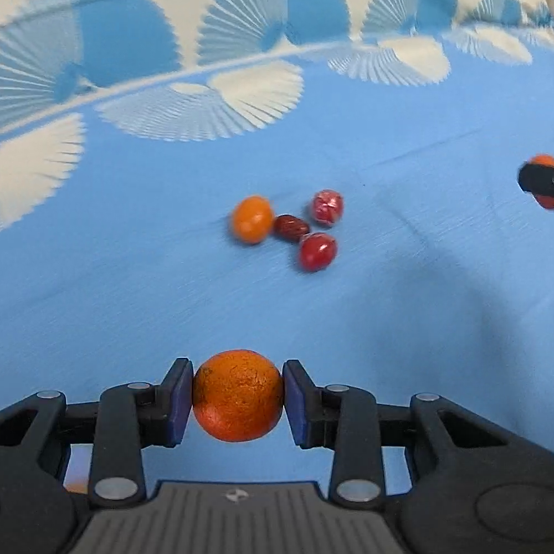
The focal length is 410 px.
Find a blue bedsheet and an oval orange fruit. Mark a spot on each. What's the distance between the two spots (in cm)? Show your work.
Blue bedsheet: pixel (31, 287), depth ≈ 33.9 cm
Oval orange fruit: pixel (252, 219), depth ≈ 34.3 cm
Gap in the image plane ≈ 20.8 cm
Depth gap = 34.3 − 33.9 = 0.4 cm
Distance = √(gap in the image plane² + depth gap²) = √(20.8² + 0.4²) = 20.8 cm
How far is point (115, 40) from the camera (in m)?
0.452
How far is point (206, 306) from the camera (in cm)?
32.1
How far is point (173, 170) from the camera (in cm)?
41.8
